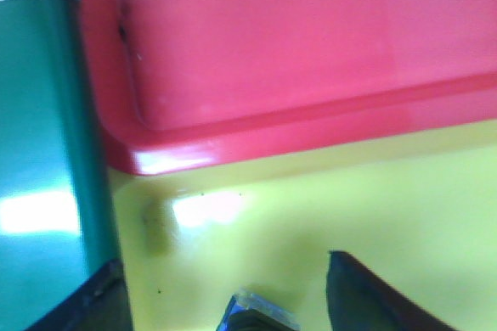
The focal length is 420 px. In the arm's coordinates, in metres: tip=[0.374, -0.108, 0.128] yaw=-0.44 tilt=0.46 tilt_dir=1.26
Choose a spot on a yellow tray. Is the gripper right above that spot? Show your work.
Yellow tray: pixel (407, 203)
Going straight down, the gripper lands at: (244, 252)
Error right in the picture ≈ 0.086 m
Error up in the picture ≈ 0.025 m
Picture right, in the arm's axes = (cos(yaw), sin(yaw)) = (cos(-0.44), sin(-0.44)) = (0.905, -0.426)
Picture up, in the arm's axes = (-sin(yaw), cos(yaw)) = (0.426, 0.905)
Move = error right * picture right + error up * picture up = 0.086 * (0.905, -0.426) + 0.025 * (0.426, 0.905) = (0.088, -0.014) m
Goal = tip + move = (0.374, -0.108) + (0.088, -0.014) = (0.462, -0.122) m
Distance to move = sqrt(0.088^2 + (-0.014)^2) = 0.089 m
Lined up (within 0.02 m)? 0.089 >= 0.02, so no
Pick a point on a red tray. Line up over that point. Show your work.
Red tray: pixel (237, 70)
Going straight down, the gripper lands at: (244, 252)
Error right in the picture ≈ -0.001 m
Error up in the picture ≈ 0.099 m
Picture right, in the arm's axes = (cos(yaw), sin(yaw)) = (cos(-0.44), sin(-0.44)) = (0.905, -0.426)
Picture up, in the arm's axes = (-sin(yaw), cos(yaw)) = (0.426, 0.905)
Move = error right * picture right + error up * picture up = -0.001 * (0.905, -0.426) + 0.099 * (0.426, 0.905) = (0.041, 0.090) m
Goal = tip + move = (0.374, -0.108) + (0.041, 0.090) = (0.415, -0.018) m
Distance to move = sqrt(0.041^2 + 0.090^2) = 0.099 m
Lined up before the move (within 0.02 m)? 0.099 >= 0.02, so no
